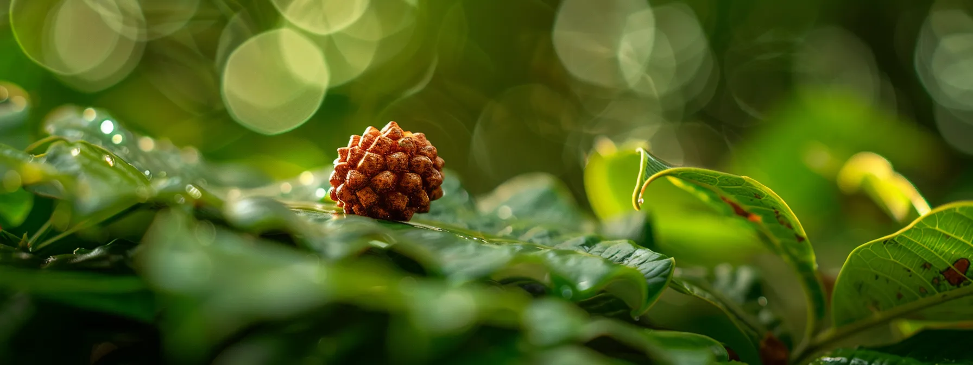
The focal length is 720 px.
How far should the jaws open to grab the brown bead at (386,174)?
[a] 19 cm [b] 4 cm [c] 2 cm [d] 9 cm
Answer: [c]
